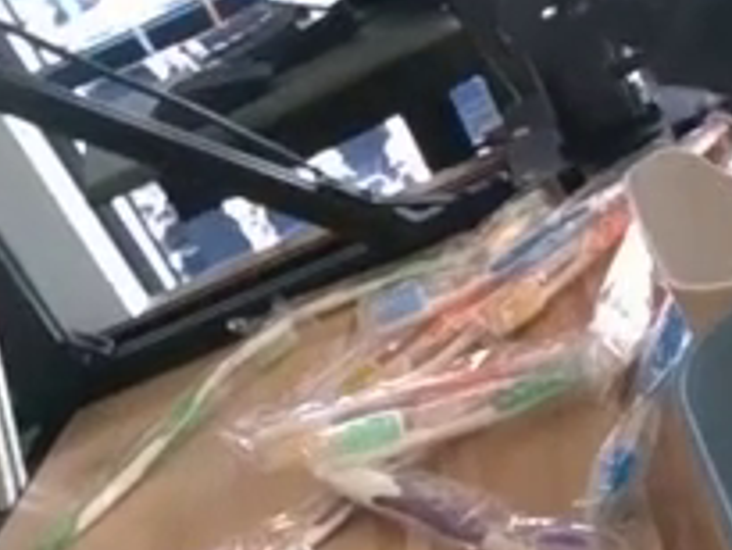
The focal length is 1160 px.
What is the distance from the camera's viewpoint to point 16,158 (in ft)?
12.38

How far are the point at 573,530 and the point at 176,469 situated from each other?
0.27m

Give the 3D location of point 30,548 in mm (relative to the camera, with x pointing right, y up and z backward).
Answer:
(-151, -128, -577)

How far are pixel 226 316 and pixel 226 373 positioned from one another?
9.1cm

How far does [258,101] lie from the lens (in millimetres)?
1093

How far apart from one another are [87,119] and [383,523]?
13.78 inches

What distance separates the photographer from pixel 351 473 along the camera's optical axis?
0.45 m

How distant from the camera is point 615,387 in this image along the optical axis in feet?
1.39

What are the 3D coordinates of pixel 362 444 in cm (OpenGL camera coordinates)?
(0.0, -6.5, -45.4)

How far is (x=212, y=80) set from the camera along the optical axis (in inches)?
44.46

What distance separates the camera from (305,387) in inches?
22.65

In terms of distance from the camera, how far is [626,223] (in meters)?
0.57

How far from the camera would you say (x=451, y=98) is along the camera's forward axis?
111.5 cm

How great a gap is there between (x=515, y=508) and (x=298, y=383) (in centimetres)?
21.0

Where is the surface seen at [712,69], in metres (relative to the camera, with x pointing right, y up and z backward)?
(0.119, 0.072, -0.394)

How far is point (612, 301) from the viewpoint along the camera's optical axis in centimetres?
46.8
